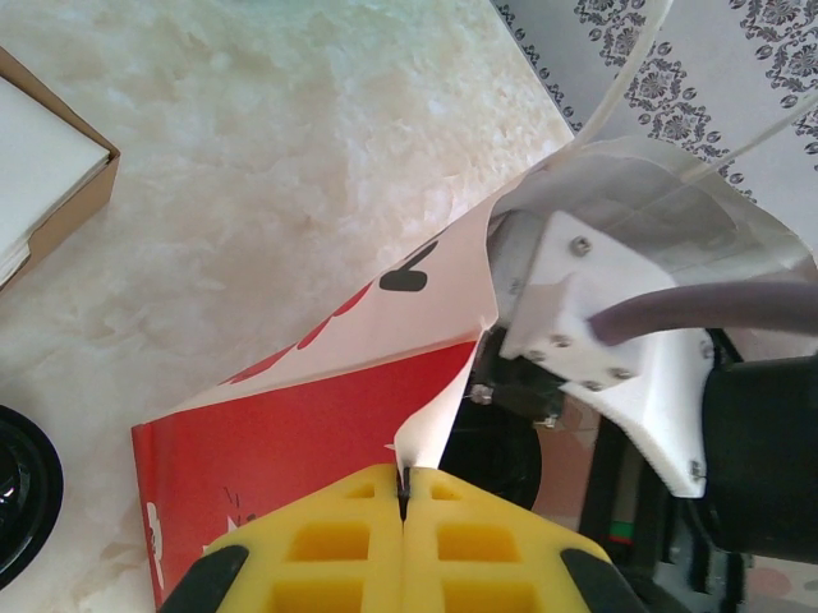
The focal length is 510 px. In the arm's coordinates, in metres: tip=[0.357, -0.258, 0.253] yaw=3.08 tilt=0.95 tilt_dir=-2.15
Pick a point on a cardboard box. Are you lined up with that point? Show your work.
Cardboard box: pixel (92, 197)
Where the gripper would land, going straight down: (160, 484)
Error right in the image: about -0.062 m
Error up in the image: about 0.144 m
Image right, in the arm's axes = (cos(yaw), sin(yaw)) = (cos(3.08), sin(3.08)) = (-0.998, 0.062)
Image up, in the arm's axes = (-sin(yaw), cos(yaw)) = (-0.062, -0.998)
Move = error right * image right + error up * image up = -0.062 * (-0.998, 0.062) + 0.144 * (-0.062, -0.998) = (0.053, -0.148) m
New position = tip + move = (0.357, -0.258) + (0.053, -0.148) = (0.410, -0.406) m
Length of the move = sqrt(0.053^2 + (-0.148)^2) = 0.157 m
Lined up (within 0.02 m)? 0.157 >= 0.02, so no
